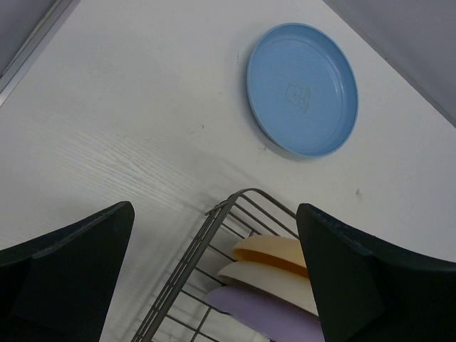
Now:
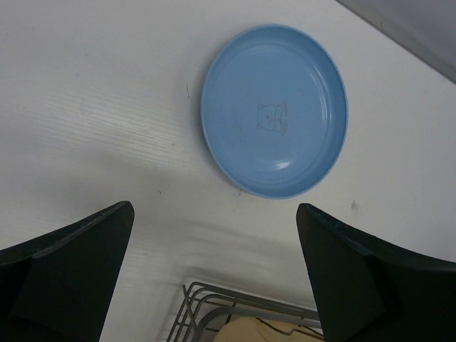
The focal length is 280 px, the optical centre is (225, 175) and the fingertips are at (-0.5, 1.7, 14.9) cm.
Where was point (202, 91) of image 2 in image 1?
[249, 59]
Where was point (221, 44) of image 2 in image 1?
[265, 32]
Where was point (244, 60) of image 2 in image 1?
[280, 47]
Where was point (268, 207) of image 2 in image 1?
[287, 168]
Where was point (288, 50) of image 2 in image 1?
[313, 49]
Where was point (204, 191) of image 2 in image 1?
[237, 137]
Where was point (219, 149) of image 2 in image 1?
[256, 105]
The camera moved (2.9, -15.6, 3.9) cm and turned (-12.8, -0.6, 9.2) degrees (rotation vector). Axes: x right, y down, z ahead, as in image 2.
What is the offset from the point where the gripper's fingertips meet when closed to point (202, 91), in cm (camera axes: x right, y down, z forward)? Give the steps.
Same point in image 1: (249, 59)
Lens distortion: small
Corrected for the turn = (249, 59) rotated by (12.8, 0.6, -9.2) degrees = (228, -26)
Disparity in y = -26 - 91 = -117 px
Pixels from centre = -26 - 175 = -201 px
Depth = (focal length × move down - pixels from centre × move ahead) / disparity = (280 × (-15.6) - (-201) × 3.9) / (-117) = (-4368 - (-783.9)) / (-117) = -3584.1 / (-117) = 30.6 cm
Right of the camera = (x - centre x) × depth / focal length = (202 - 225) × 30.6 / 280 = -2.5 cm
Down from the camera = (y - centre y) × depth / focal length = (91 - 175) × 30.6 / 280 = -9.2 cm
From the fingertips = (right, down, depth) - fingertips = (-2.5, -9.2, 30.6) - (-0.5, 1.7, 14.9) = (-2.0, -10.9, 15.7) cm
Between the fingers? no
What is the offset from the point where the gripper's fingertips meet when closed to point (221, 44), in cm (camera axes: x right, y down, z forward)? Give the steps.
Same point in image 1: (265, 32)
Lens distortion: small
Corrected for the turn = (265, 32) rotated by (12.8, 0.6, -9.2) degrees = (242, -65)
Disparity in y = -65 - 44 = -109 px
Pixels from centre = -65 - 175 = -240 px
Depth = (focal length × move down - pixels from centre × move ahead) / disparity = (280 × (-15.6) - (-240) × 3.9) / (-109) = (-4368 - (-936)) / (-109) = -3432 / (-109) = 31.5 cm
Right of the camera ≈ -0.4 cm
Down from the camera ≈ -14.9 cm
From the fingertips = (right, down, depth) - fingertips = (-0.4, -14.9, 31.5) - (-0.5, 1.7, 14.9) = (0.1, -16.6, 16.6) cm
Between the fingers? no
